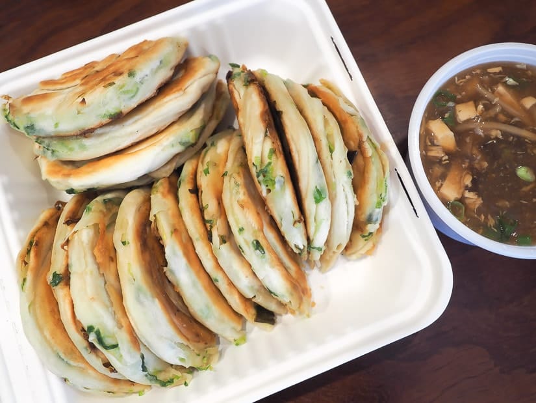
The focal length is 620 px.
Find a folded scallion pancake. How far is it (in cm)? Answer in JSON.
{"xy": [109, 296], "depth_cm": 32.2}
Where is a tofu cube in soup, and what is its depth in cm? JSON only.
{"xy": [442, 135], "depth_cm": 34.5}
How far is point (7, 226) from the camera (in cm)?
37.0
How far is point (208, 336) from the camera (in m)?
0.355
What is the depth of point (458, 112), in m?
0.350
